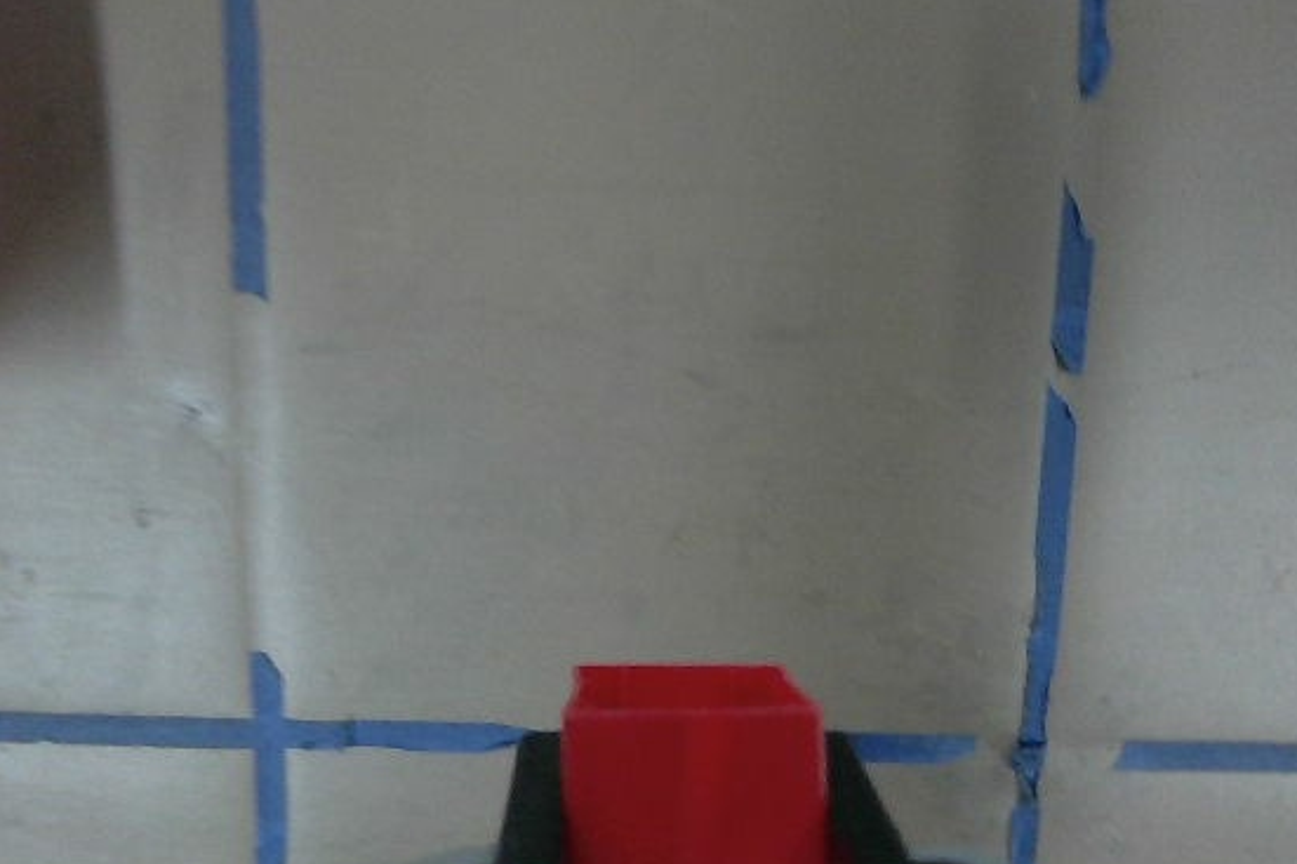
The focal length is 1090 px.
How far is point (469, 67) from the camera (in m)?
0.305
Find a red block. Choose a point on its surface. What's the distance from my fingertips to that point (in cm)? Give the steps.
Where the fingertips would meet: pixel (683, 799), depth ≈ 16.0 cm
Red block: pixel (695, 771), depth ≈ 13.5 cm
Ahead = object depth - fingertip depth = 13.5 - 16.0 = -2.5 cm
Right of the fingertips ≈ 0.0 cm
Down from the fingertips ≈ -1.2 cm
Distance = √(ahead² + right² + down²) = √((-2.5)² + 0.0² + (-1.2)²) = 2.8 cm
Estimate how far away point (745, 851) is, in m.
0.135
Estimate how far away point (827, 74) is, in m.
0.306
